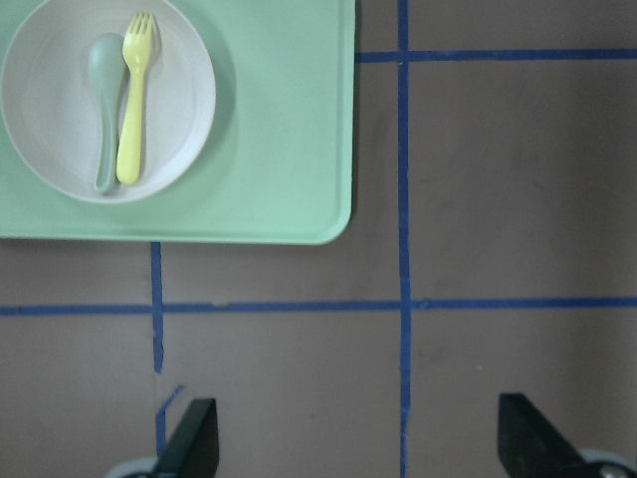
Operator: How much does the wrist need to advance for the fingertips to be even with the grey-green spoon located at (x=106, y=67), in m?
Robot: The grey-green spoon located at (x=106, y=67) is 0.294 m ahead.
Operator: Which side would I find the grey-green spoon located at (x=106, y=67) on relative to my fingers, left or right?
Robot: Left, that's it.
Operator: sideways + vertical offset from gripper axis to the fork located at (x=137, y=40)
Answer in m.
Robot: In the gripper frame, pointing the fingers straight at the fork located at (x=137, y=40) calls for a shift of 0.183 m left and 0.214 m up.
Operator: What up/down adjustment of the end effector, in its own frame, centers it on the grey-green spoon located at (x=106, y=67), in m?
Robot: The up/down move of the end effector in its own frame that lines it up with the grey-green spoon located at (x=106, y=67) is 0.192 m up.
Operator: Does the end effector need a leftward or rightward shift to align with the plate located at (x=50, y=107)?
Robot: My answer: left.
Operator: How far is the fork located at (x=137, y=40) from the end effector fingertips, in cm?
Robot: My estimate: 40.1 cm.
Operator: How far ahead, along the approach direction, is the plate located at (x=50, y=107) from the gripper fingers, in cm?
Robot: 29.9 cm from the fingertips.
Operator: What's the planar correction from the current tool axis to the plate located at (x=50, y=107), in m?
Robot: To center the plate located at (x=50, y=107) on the tool axis, the gripper moves 0.276 m left and 0.156 m up.
